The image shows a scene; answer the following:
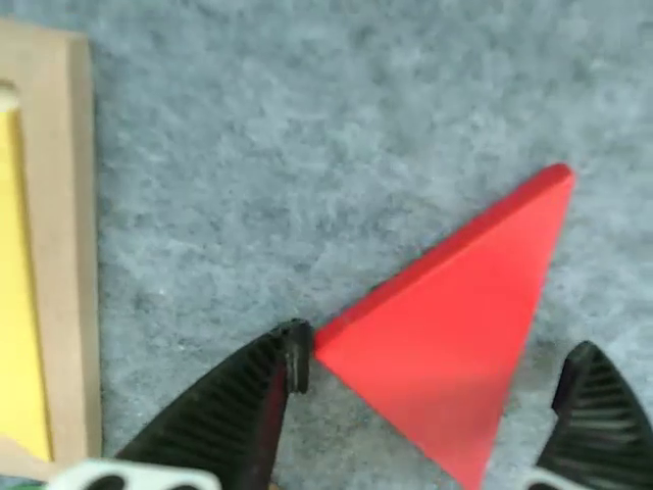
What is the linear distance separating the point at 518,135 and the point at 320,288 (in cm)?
5.5

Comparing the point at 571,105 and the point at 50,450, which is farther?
the point at 50,450

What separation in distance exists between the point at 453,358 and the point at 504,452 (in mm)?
45

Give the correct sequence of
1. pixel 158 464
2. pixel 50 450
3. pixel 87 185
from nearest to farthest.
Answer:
pixel 158 464, pixel 87 185, pixel 50 450

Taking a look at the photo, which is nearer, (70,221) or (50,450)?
(70,221)

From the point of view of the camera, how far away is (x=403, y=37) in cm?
8.6

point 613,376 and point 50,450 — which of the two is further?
point 50,450

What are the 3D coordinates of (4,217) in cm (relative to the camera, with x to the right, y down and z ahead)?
(-6.9, -0.6, 9.5)

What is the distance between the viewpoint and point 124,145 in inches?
3.82

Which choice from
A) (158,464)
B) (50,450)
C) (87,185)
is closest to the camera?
(158,464)

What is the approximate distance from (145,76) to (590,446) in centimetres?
10.7

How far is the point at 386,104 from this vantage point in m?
0.091

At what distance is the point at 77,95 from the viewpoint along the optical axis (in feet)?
0.280

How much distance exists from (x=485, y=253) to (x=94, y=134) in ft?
0.278

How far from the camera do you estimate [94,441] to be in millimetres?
128

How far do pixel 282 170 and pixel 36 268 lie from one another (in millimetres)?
58

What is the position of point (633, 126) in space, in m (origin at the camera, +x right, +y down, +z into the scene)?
(0.058, -0.024, 0.092)

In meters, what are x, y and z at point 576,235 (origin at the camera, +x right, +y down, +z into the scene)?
(0.053, -0.002, 0.102)

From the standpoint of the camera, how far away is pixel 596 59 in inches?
3.41

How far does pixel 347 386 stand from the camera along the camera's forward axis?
124 millimetres

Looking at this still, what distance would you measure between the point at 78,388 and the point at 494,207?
0.358 feet

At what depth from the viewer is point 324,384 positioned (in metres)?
0.124

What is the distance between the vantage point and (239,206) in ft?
0.335
